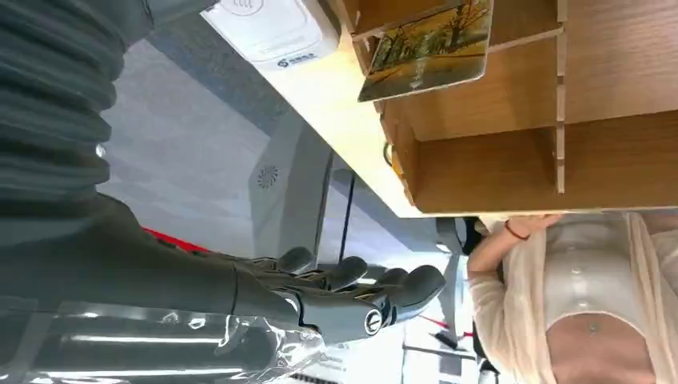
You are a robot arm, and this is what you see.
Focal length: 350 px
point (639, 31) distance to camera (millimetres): 184
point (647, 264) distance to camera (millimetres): 638
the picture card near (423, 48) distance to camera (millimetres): 159
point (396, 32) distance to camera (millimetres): 178
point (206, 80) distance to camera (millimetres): 1639
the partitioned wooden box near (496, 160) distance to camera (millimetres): 249
